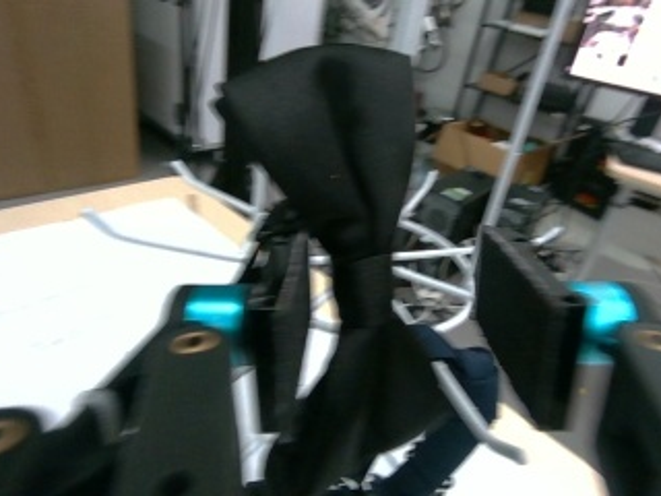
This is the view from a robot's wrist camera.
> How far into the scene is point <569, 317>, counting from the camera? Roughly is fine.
7 cm
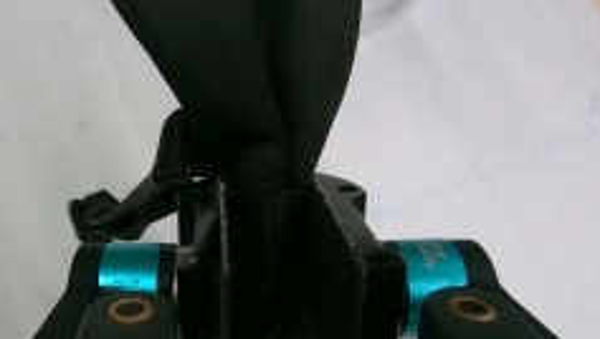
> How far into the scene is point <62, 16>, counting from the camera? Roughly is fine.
23 cm
